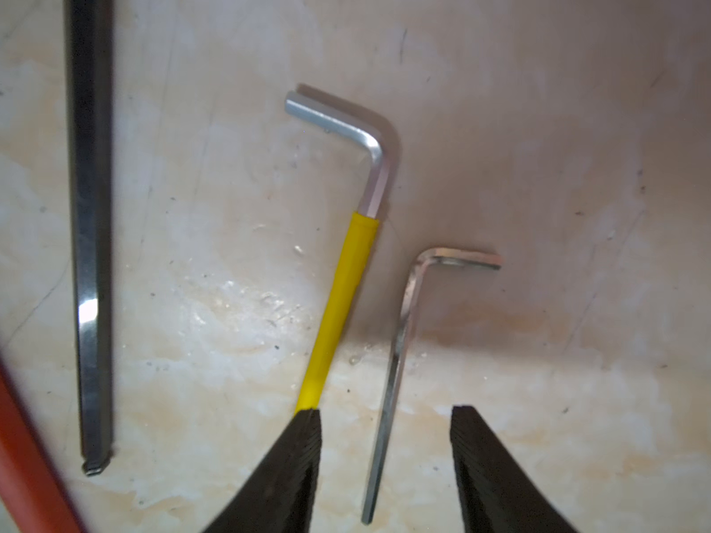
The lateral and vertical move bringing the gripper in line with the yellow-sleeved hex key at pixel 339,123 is 1.4 cm left and 8.3 cm up.
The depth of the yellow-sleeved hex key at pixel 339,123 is 9.7 cm.
